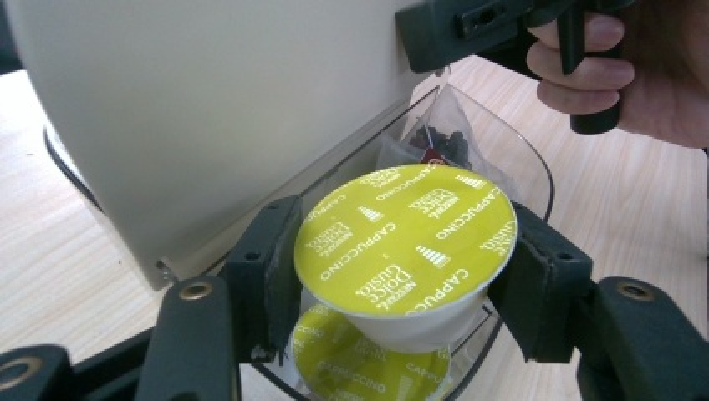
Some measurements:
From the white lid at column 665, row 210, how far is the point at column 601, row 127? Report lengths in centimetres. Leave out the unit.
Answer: no white lid in this image
From where the camera is, is the point at column 196, row 71 the more distant one compared to the point at column 341, row 167? Write 1 for yes and 0 for no.
Answer: 0
At which pixel can you see a yellow-lidded capsule, and how far away, in centimetres?
Answer: column 360, row 368, 11.5 cm
Give the pixel coordinates of the tea bag.
Answer: column 433, row 139
